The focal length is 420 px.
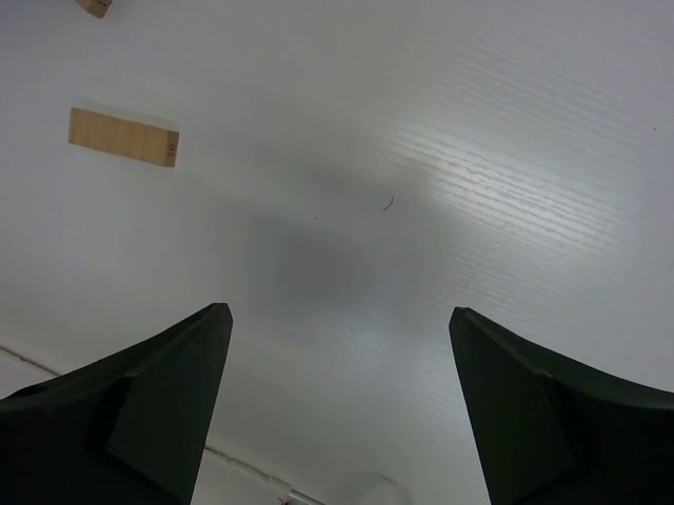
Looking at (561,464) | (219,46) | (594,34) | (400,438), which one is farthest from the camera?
(400,438)

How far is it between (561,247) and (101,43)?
0.340m

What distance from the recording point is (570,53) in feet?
0.788

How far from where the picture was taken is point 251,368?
0.314m

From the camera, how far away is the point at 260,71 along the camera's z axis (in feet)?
0.890

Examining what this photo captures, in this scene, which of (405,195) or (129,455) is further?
(405,195)

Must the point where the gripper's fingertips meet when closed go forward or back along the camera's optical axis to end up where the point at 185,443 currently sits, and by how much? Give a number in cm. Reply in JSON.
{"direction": "back", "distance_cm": 4.1}

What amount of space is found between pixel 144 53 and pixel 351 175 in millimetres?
166

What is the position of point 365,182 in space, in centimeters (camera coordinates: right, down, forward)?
(1.4, -5.0, 27.4)

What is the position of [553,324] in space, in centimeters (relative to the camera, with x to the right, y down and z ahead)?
(13.8, 4.4, 27.2)

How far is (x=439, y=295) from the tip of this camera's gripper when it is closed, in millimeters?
147

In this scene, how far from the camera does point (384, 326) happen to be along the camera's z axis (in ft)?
0.953

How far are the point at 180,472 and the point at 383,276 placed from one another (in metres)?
0.196

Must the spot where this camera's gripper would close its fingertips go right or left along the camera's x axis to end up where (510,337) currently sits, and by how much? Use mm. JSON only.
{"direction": "right", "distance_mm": 47}

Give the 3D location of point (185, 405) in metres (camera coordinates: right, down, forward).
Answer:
(-0.042, 0.039, 0.108)

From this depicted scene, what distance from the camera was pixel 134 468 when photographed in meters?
0.082

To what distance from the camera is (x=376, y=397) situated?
30.2 cm

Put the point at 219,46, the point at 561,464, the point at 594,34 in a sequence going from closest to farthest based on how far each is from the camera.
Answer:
1. the point at 561,464
2. the point at 594,34
3. the point at 219,46

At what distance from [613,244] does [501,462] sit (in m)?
0.210

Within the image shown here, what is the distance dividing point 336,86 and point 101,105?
171mm

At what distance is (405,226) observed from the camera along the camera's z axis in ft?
0.903

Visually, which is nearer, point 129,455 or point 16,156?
point 129,455

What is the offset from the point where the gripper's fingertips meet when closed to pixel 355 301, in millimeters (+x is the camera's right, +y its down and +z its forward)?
(10, 9, 142)

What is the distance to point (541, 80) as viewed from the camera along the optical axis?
24.5 centimetres

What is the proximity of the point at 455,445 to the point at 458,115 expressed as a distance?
230mm

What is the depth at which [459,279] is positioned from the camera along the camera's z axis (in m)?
0.276
